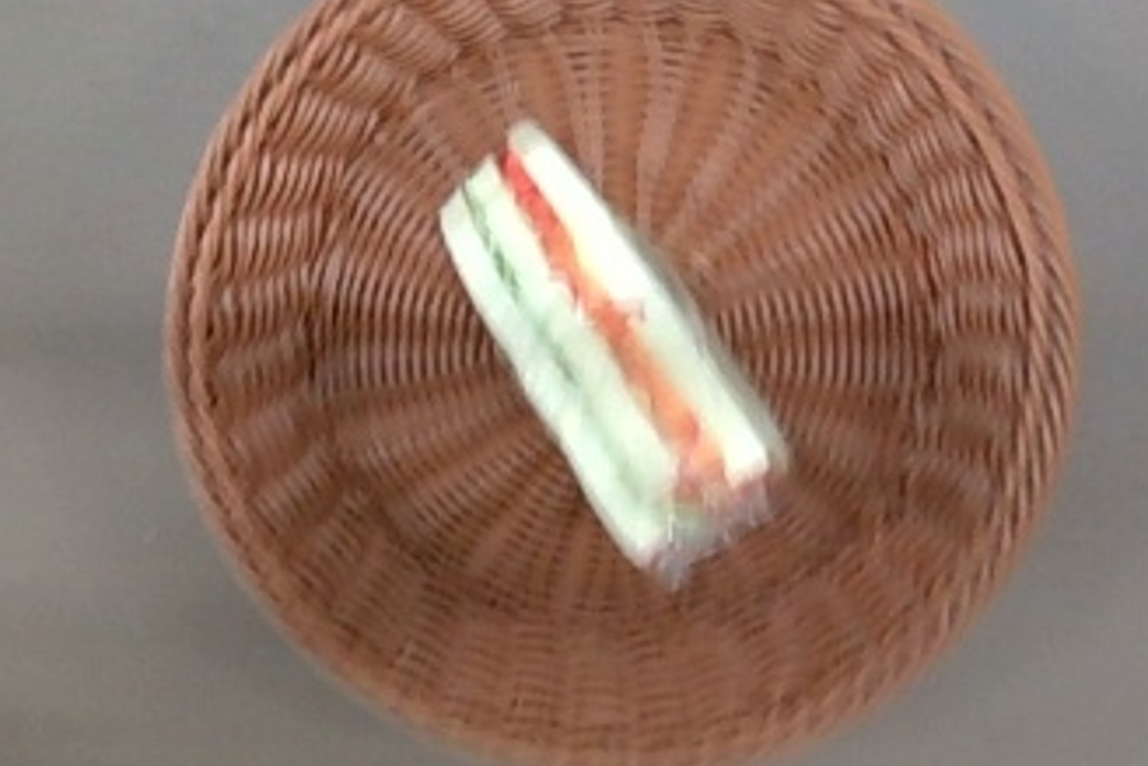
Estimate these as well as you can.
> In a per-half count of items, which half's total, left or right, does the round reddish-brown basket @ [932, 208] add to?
right
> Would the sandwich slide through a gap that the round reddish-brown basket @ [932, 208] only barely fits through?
yes
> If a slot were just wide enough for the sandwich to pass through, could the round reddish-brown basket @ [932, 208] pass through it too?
no
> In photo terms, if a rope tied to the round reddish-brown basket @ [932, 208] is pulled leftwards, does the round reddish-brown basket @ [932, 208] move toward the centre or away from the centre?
toward the centre
